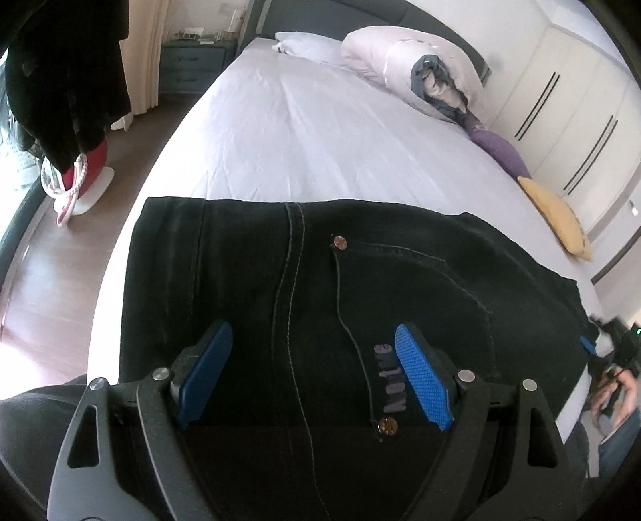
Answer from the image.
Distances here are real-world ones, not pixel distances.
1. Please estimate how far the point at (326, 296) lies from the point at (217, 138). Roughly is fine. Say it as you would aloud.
eight inches
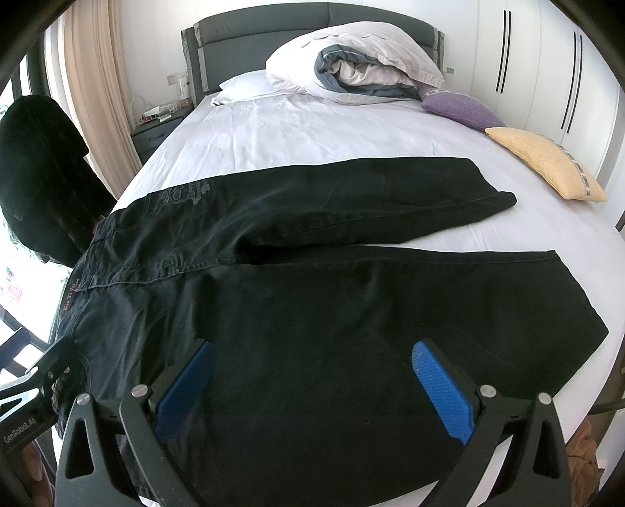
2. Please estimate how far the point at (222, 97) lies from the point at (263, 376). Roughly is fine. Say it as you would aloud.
fifty-one inches
